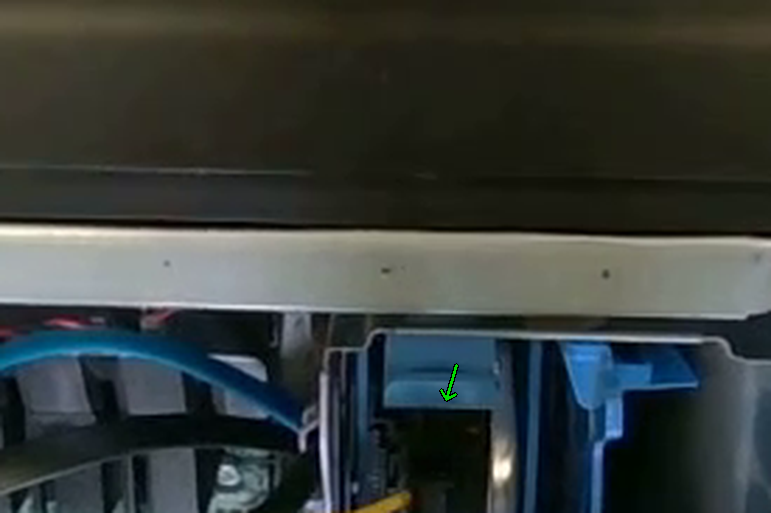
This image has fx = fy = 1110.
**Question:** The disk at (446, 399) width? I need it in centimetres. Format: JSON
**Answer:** {"value_cm": 1.0}

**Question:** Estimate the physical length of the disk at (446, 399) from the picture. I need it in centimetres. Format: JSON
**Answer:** {"value_cm": 1.6}

